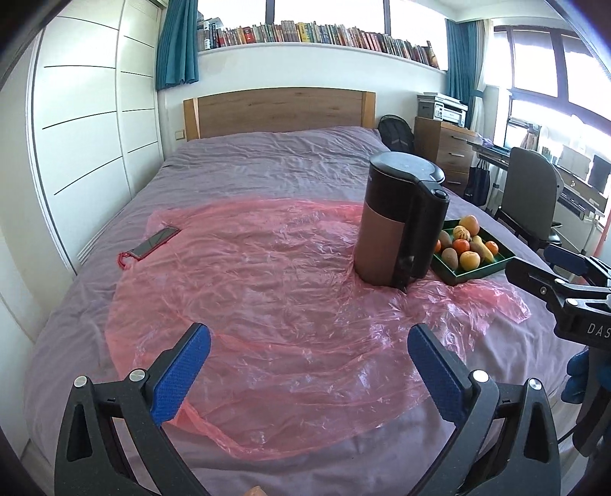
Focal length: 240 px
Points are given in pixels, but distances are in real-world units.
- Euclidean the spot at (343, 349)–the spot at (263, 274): 0.2 m
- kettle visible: Y
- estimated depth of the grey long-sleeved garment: no grey long-sleeved garment in view
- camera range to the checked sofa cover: checked sofa cover not visible
